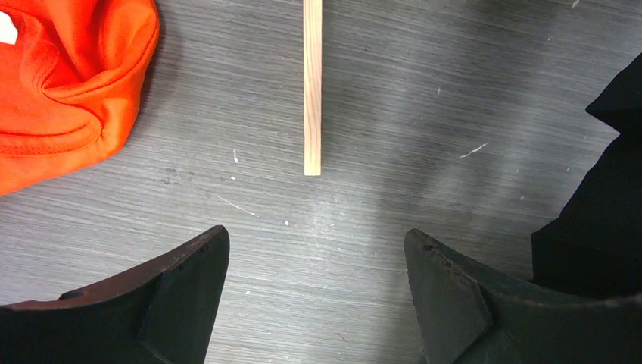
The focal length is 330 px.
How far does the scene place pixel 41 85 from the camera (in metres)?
0.181

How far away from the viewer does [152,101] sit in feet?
0.782

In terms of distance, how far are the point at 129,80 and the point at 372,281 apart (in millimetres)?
235

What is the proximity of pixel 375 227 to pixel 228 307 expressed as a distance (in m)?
0.147

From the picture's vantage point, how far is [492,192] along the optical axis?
10.59 inches

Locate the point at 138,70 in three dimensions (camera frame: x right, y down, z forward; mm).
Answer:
(-110, -69, 196)

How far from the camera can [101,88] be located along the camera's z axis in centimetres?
18.7

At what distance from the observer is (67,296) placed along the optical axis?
74 mm

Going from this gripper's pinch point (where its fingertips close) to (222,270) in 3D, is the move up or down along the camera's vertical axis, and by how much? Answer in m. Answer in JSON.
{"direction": "down", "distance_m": 0.019}

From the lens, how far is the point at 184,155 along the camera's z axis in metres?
0.250

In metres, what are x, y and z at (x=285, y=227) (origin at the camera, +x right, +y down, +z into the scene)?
(-0.029, 0.036, 0.269)

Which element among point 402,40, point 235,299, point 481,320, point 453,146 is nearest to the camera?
point 481,320

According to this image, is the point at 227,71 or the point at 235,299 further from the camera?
the point at 235,299

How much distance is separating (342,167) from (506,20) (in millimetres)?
160

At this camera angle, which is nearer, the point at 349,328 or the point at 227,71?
the point at 227,71

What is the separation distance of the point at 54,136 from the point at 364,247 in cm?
25.0

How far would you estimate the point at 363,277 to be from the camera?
0.935 feet

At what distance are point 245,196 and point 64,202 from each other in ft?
0.467

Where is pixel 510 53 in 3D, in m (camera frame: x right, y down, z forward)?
(0.141, -0.097, 0.240)

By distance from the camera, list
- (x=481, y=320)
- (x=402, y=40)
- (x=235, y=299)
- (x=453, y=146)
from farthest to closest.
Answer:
1. (x=235, y=299)
2. (x=453, y=146)
3. (x=402, y=40)
4. (x=481, y=320)

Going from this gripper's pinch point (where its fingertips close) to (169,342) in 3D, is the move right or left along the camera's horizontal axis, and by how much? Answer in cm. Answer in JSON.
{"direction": "left", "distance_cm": 3.9}

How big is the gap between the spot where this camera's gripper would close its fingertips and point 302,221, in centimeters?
12.1

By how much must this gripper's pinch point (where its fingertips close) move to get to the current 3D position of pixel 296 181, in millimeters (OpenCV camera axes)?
(-17, -20, 110)

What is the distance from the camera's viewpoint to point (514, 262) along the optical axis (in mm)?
288

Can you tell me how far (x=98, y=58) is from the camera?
0.213 metres

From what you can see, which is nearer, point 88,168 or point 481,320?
point 481,320

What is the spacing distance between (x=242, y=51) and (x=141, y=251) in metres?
0.180
